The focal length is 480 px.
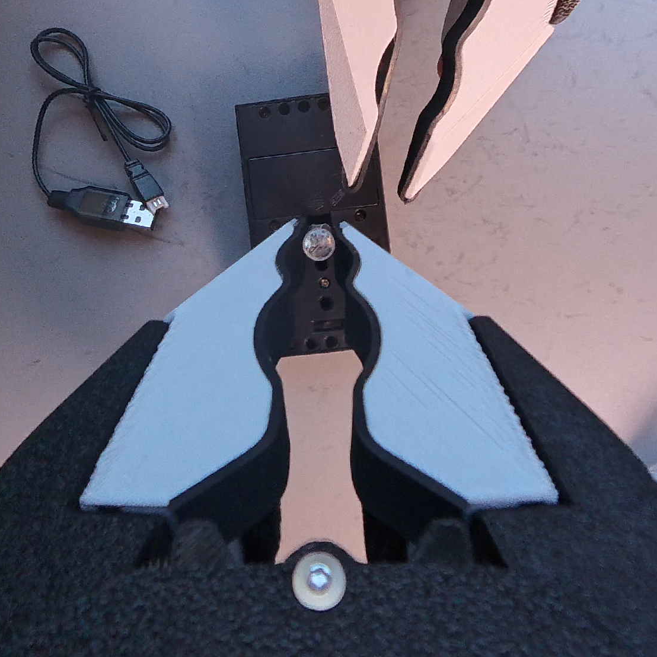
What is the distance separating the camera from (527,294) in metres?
0.21

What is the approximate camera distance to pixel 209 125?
0.685ft

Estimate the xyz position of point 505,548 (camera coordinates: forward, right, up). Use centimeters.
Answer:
(6.2, 2.2, -2.6)

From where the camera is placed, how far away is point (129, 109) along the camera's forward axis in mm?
209

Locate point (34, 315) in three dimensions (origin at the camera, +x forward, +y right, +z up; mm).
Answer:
(222, -137, 8)

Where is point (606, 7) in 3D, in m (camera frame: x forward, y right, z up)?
(0.198, 0.124, 0.144)

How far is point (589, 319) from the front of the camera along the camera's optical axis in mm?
215

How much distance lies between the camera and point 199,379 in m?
0.08

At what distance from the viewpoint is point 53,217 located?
0.708 ft

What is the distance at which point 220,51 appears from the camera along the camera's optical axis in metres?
0.20

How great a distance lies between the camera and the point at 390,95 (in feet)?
0.67

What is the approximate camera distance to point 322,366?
0.22 meters
